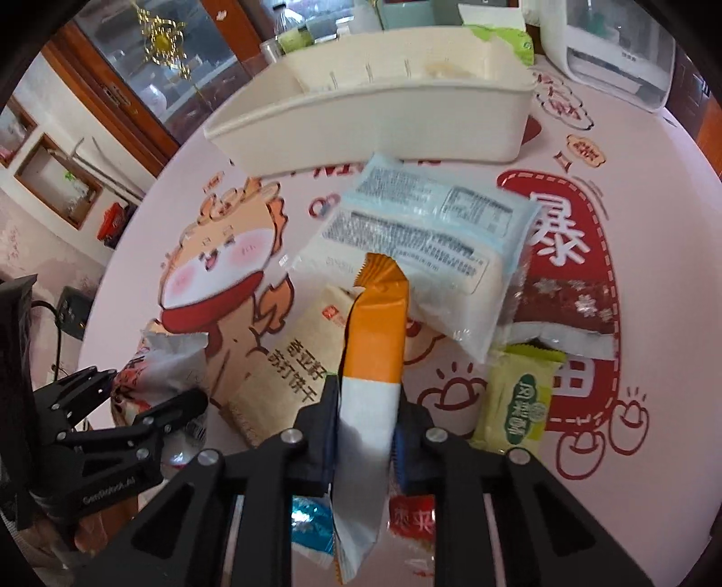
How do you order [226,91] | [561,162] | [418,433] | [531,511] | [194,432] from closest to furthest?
[531,511] < [418,433] < [194,432] < [561,162] < [226,91]

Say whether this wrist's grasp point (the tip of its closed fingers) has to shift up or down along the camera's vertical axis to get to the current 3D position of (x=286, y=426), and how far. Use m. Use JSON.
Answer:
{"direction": "down", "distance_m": 0.035}

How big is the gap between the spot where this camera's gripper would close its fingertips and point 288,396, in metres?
0.06

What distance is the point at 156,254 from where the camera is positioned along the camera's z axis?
11.83 inches

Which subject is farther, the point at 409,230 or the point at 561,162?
the point at 561,162

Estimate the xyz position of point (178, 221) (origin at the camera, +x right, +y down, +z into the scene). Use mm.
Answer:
(-259, -126, 312)

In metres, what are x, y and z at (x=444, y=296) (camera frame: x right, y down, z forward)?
(0.044, -0.008, 0.144)

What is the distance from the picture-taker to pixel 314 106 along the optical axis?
6.91 inches

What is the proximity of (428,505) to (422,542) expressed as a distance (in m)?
0.03

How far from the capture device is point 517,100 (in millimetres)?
129

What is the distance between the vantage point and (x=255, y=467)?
0.204ft

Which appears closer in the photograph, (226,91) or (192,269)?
(192,269)

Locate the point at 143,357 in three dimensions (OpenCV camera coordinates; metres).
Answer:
(-0.141, 0.030, 0.135)

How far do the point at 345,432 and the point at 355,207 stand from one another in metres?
0.15

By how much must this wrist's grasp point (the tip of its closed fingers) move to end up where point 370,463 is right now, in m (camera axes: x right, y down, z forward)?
(0.002, 0.018, -0.041)

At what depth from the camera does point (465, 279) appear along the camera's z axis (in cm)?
14.3

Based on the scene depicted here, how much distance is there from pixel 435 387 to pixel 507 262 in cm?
8.5

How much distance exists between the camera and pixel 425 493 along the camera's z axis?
6.7 centimetres

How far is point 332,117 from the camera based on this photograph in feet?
0.61

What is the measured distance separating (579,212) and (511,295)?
0.12m

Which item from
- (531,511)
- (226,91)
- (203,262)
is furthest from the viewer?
(226,91)

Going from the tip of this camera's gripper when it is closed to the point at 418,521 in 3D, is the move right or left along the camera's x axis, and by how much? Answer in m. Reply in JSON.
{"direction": "right", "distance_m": 0.027}

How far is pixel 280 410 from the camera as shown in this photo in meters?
0.16

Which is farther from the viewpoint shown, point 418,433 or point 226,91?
point 226,91

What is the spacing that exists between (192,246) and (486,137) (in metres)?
0.32

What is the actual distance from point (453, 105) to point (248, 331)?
23.5 cm

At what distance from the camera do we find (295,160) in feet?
0.80
